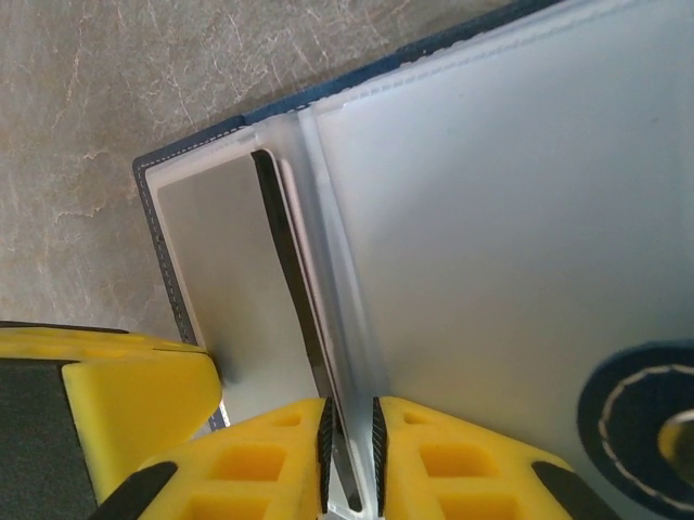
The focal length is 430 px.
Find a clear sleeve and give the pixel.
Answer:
[477, 217]

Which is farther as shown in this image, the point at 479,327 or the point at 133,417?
the point at 133,417

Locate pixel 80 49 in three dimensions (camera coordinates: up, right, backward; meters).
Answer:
(0.075, -0.098, -0.152)

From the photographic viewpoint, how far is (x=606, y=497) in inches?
2.67

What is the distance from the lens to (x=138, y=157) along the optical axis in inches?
5.66

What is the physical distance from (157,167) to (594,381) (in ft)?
0.41

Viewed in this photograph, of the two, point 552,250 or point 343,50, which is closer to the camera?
point 552,250

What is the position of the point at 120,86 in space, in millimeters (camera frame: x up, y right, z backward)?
(57, -77, -140)

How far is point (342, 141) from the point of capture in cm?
7.9

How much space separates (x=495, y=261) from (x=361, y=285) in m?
0.03

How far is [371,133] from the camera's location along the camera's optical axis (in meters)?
0.07

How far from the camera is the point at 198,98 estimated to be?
0.12 meters

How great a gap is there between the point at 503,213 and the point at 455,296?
17 millimetres

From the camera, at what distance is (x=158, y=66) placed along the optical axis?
0.12 m

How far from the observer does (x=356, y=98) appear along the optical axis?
7.6 cm

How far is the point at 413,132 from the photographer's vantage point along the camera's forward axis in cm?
6.8

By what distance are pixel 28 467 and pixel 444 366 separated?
0.08 metres
